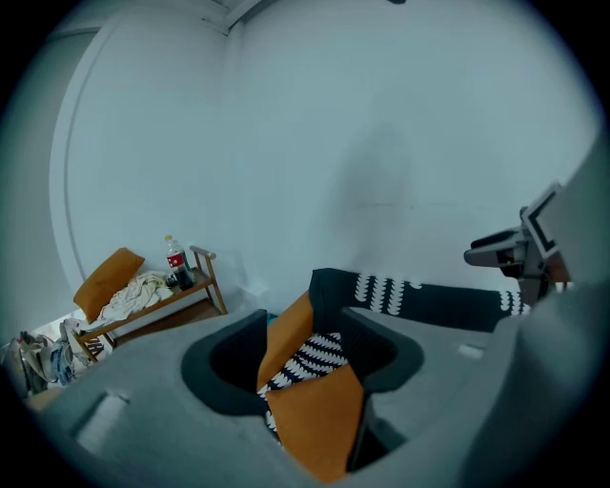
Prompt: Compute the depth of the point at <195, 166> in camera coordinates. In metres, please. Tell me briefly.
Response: Close to 0.674 metres.

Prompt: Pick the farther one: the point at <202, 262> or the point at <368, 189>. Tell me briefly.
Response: It's the point at <202, 262>.

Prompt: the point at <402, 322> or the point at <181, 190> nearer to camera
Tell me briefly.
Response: It looks like the point at <402, 322> is nearer.

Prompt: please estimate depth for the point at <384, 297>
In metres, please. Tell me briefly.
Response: 0.476 metres, roughly.

